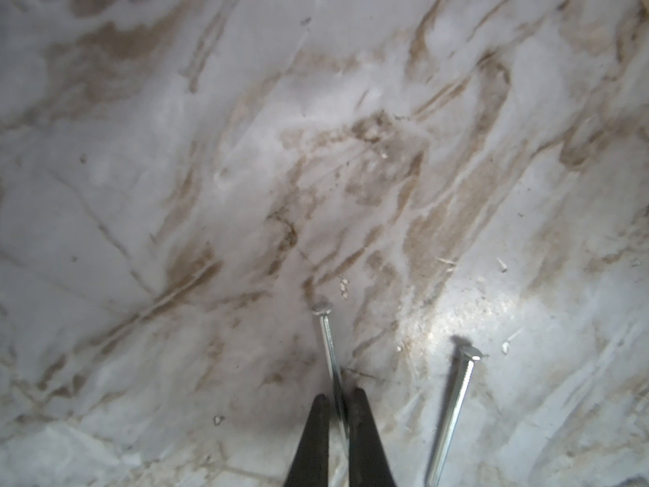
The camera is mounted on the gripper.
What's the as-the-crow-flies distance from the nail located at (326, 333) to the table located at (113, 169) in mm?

79 mm

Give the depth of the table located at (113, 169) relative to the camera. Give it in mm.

82 mm

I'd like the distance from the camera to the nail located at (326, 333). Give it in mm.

89 mm

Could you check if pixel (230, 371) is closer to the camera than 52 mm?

no

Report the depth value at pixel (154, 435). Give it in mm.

97 mm

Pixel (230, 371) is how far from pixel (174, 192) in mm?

57 mm

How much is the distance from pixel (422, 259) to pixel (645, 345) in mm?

83 mm

